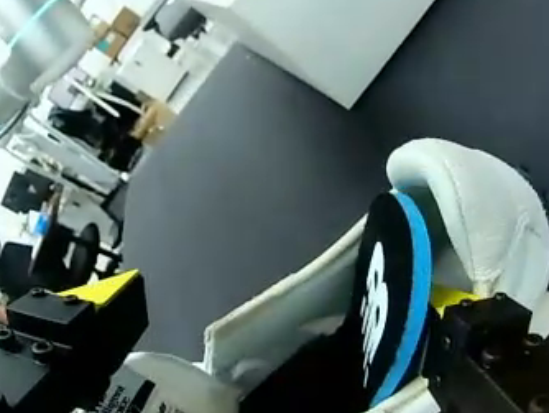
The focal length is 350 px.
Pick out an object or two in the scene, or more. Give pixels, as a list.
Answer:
- black insole (385, 292)

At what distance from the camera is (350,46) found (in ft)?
0.855

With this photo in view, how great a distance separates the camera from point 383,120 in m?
0.263

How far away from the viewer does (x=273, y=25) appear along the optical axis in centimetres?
22.7

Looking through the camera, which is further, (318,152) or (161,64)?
(161,64)

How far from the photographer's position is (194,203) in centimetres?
43.8

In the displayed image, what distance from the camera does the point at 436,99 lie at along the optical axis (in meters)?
0.232

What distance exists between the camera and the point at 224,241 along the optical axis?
0.357m

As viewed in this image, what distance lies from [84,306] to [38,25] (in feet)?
1.244

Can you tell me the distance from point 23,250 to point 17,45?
240.6 centimetres

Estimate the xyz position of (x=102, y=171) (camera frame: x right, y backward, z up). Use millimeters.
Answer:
(-1067, -1976, 188)

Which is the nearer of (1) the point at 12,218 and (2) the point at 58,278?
(2) the point at 58,278

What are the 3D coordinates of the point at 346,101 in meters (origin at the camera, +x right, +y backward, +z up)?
(0.063, -0.291, 0.091)

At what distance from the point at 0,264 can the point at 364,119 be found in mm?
2699

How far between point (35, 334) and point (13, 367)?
0.047ft

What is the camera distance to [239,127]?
1.431 ft

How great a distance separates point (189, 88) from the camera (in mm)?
3282

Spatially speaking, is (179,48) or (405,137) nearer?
(405,137)
